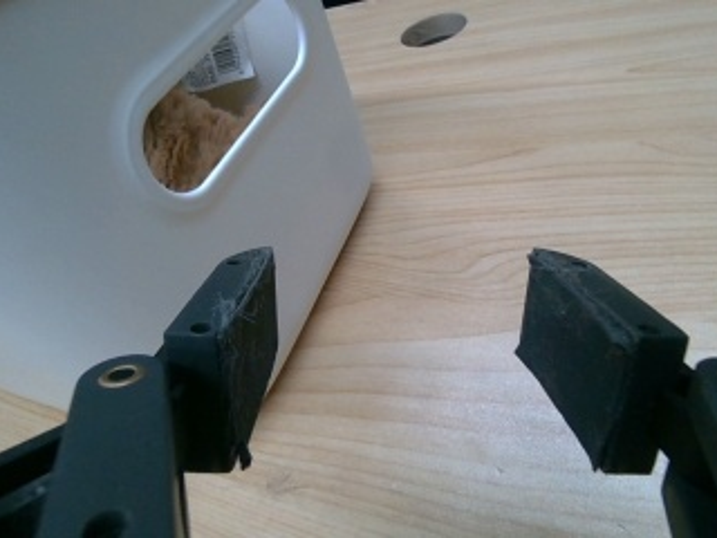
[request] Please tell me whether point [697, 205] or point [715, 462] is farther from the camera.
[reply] Point [697, 205].
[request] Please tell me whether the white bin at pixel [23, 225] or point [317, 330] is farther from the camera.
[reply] Point [317, 330].
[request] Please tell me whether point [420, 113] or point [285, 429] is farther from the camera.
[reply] Point [420, 113].
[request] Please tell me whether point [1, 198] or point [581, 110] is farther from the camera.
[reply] Point [581, 110].
